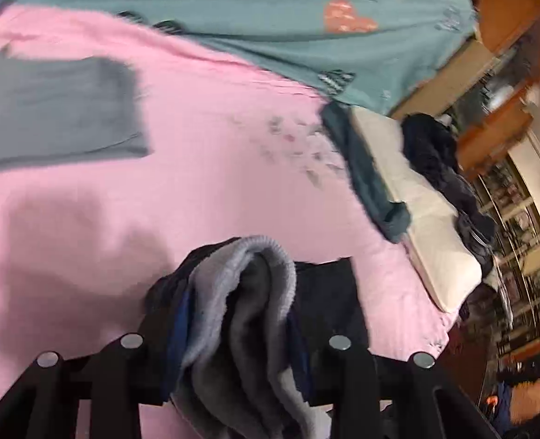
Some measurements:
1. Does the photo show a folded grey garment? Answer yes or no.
Yes.
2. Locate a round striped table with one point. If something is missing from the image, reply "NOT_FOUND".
NOT_FOUND
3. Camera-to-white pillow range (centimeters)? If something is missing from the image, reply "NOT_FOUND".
Roughly 76.6 cm.
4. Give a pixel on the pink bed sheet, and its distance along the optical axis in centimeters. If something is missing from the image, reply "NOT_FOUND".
(24,269), 18.1 cm
